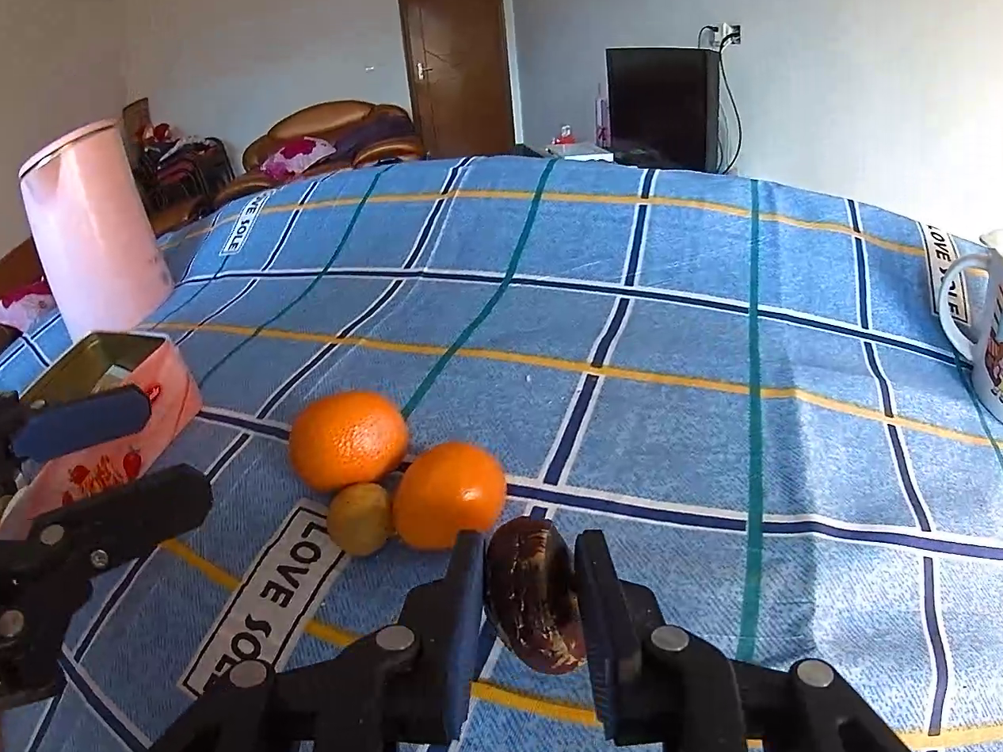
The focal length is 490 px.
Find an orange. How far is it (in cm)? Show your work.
Position in the image: (451, 490)
Edge pixels: (393, 518), (502, 470)
Size in the image = √((502 − 393)² + (518 − 470)²) = 119 px
Physical size ≈ 4.0 cm
Depth = focal length × physical size ÷ size in the image = 490 × 4.0 ÷ 119 = 16.5 cm
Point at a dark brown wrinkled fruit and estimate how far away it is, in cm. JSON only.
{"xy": [530, 601], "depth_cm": 10.6}
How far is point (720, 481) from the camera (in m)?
0.18
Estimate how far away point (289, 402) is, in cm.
23.4
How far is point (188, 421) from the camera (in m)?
0.23
